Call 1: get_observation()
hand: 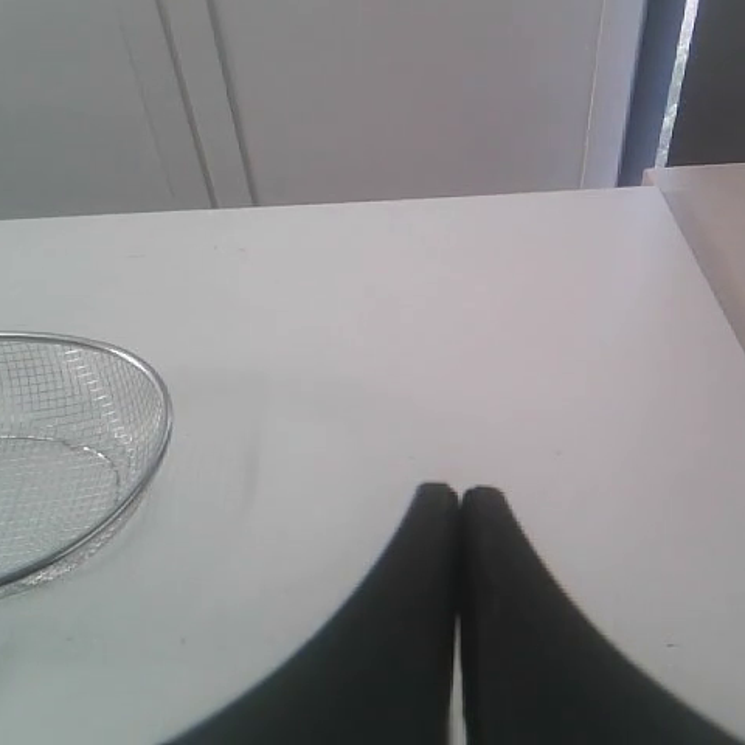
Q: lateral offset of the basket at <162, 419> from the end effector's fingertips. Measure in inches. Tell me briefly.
Roughly 7.5 inches left.
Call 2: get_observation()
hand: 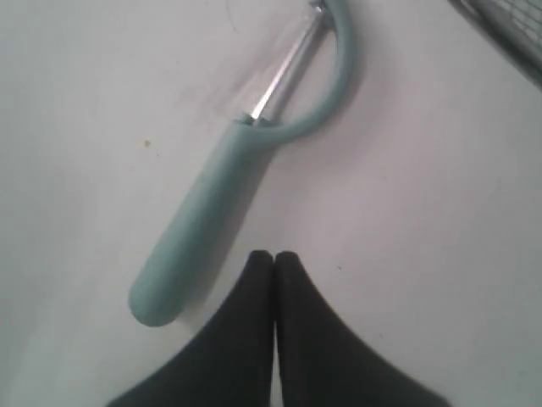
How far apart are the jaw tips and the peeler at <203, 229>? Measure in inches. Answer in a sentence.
The peeler at <203, 229> is 2.7 inches away.
